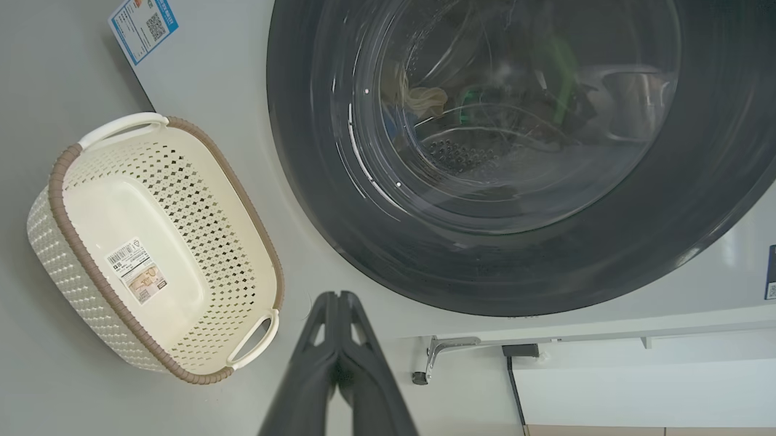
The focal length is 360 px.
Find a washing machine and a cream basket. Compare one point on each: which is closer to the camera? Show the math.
Washing machine: at (516, 163), depth ≈ 41.9 cm
Cream basket: at (150, 243), depth ≈ 52.0 cm
Compare the depths: 41.9 < 52.0
Answer: washing machine
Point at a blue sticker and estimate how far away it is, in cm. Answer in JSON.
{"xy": [144, 21], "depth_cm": 47.8}
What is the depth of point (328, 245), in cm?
53.4
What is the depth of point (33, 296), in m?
0.392
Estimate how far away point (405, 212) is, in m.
0.461
